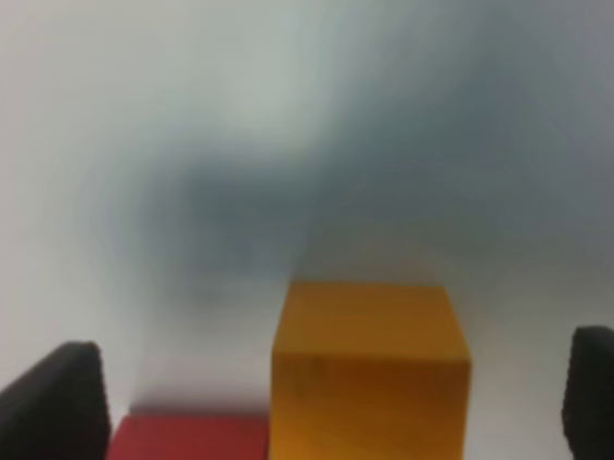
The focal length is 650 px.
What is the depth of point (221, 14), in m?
0.15
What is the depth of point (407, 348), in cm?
12.4
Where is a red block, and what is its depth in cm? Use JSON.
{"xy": [146, 437], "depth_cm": 16.5}
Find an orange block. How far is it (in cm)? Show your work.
Pixel: (371, 361)
Opposite edges: (271, 371), (470, 371)
Apparent size = 470 - 271 = 199 px
Real size ≈ 3.7 cm
Distance from the camera = focal length × real size / apparent size = 650 × 3.7 / 199 = 12.1 cm
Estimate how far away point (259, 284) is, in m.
0.16
